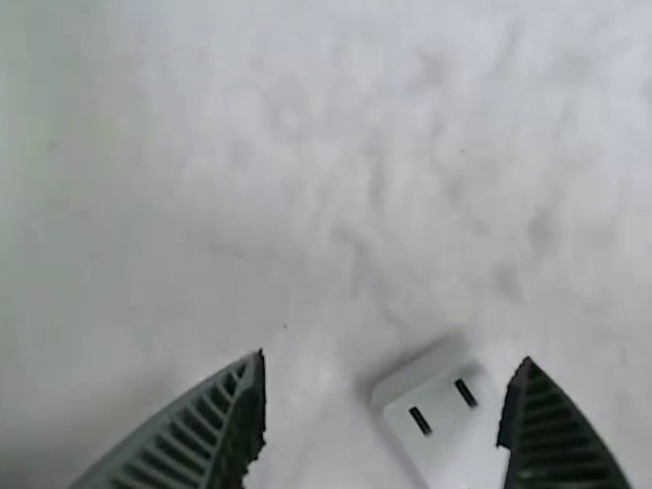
Tell me how far into the scene the white socket block at pixel (446,436) sits, measured from the camera.
151 millimeters
The point at (203,271) is less than 100 millimeters from camera, true?
no
I need to know: is the point at (358,110) over 100 millimeters from the camera?
yes
Need depth of the point at (203,32) from the camera.
169 millimeters
What's the depth of the point at (290,337) in this frame?
160 millimeters
How far off is the point at (426,204) from whoever took this picture?
159 millimeters
Along the viewing direction, how far away is the point at (268,160)?
164 millimeters
Compute the depth of the point at (21,430) in camera coordinates.
164 millimeters
